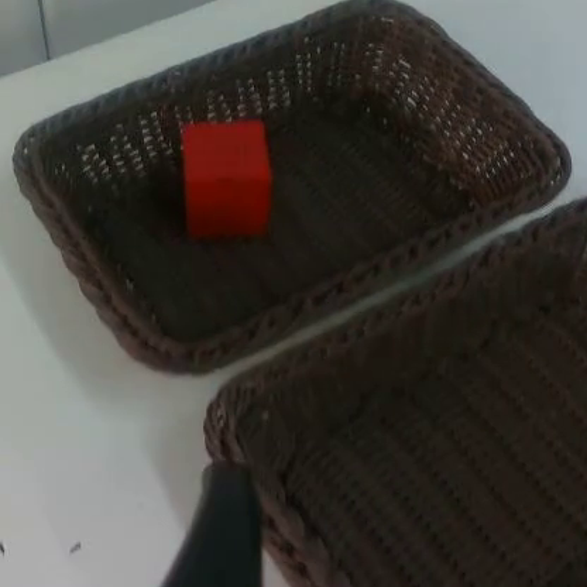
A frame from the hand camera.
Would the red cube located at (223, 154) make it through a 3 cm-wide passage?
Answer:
No
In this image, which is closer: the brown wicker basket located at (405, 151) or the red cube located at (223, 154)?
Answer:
red cube
